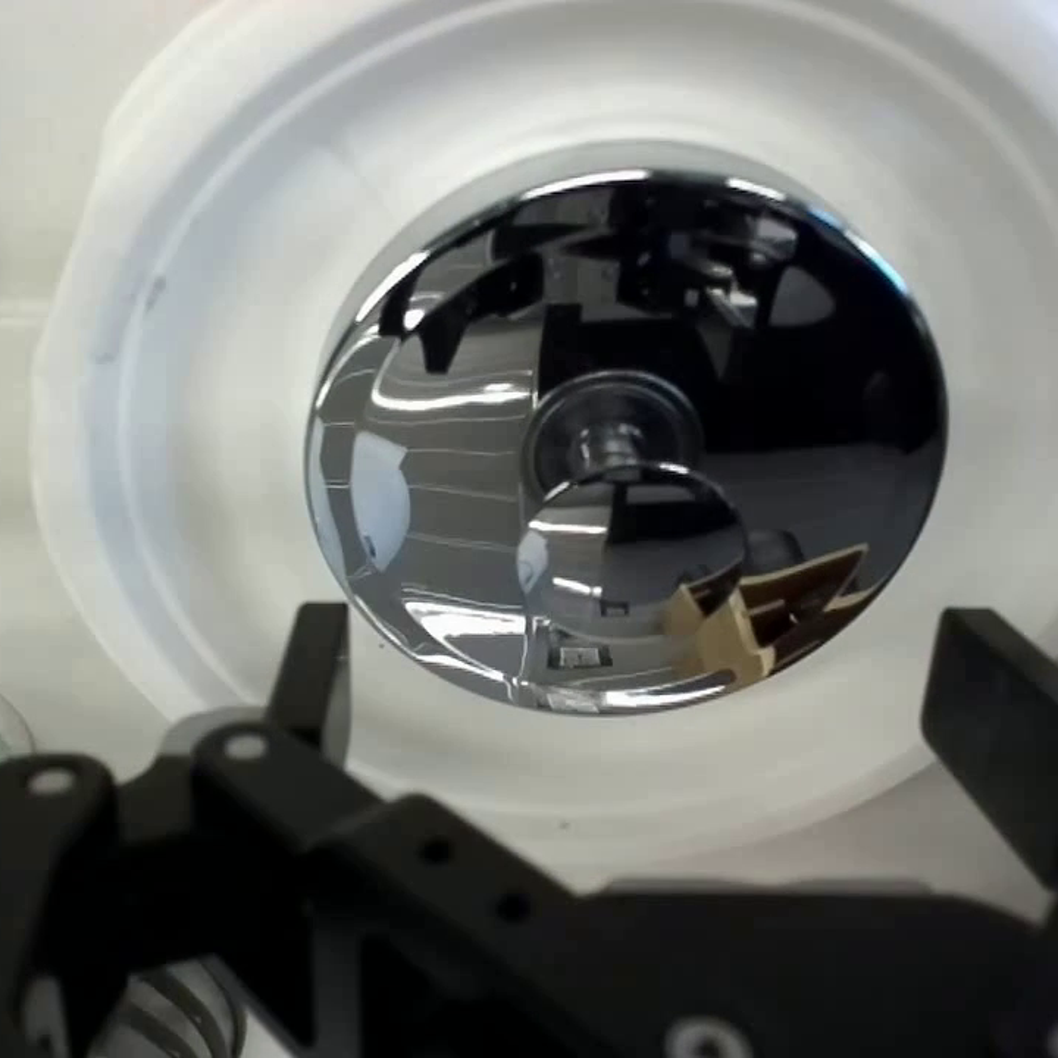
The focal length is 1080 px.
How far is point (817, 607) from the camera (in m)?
0.212
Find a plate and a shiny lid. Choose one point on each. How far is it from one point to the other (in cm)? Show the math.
Plate: pixel (177, 368), depth ≈ 21.2 cm
Shiny lid: pixel (426, 545), depth ≈ 20.9 cm
Offset across the image ≈ 6.0 cm
Depth offset = 21.2 - 20.9 = 0.3 cm
Straight-line distance = √(offset across the image² + depth offset²) = √(6.0² + 0.3²) = 6.0 cm
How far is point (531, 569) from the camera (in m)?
0.209
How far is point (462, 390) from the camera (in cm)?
19.5
